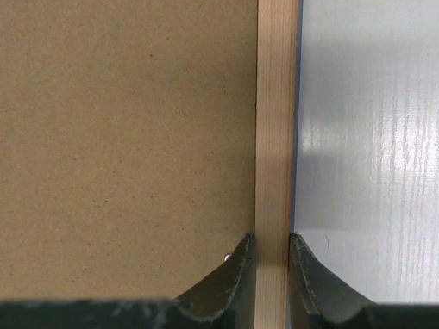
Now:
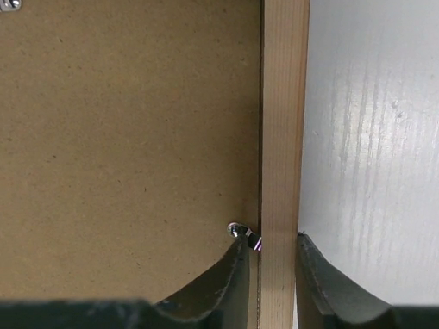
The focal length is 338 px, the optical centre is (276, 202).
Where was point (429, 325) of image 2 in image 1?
on the gripper
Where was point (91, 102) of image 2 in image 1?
out of view
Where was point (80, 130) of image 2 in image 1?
out of view
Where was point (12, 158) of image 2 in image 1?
out of view
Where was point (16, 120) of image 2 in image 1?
out of view
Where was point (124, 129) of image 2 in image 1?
out of view
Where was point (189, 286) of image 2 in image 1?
on the gripper
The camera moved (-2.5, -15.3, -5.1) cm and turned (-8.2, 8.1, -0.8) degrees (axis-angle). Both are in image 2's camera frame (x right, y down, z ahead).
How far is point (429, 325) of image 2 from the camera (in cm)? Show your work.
Match in image 1: it moves with the camera, so can't triangulate
Estimated depth ≈ 3.3 cm
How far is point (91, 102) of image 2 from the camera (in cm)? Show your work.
Match in image 1: out of view, so can't triangulate
Estimated depth ≈ 14.3 cm
